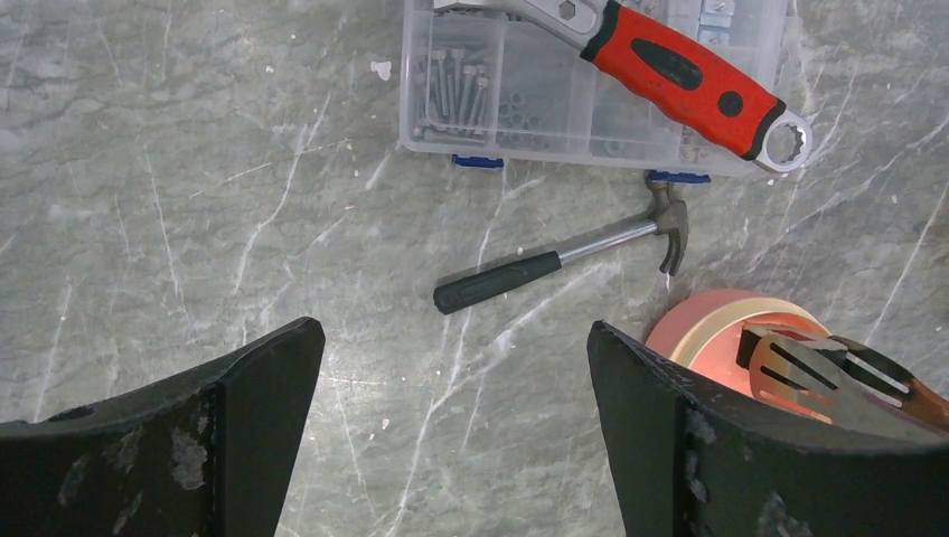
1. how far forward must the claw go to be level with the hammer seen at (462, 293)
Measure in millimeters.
about 96 mm
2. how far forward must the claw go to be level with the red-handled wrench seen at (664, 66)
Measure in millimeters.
about 148 mm
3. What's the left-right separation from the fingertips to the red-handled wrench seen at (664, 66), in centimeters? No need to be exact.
10 cm to the right
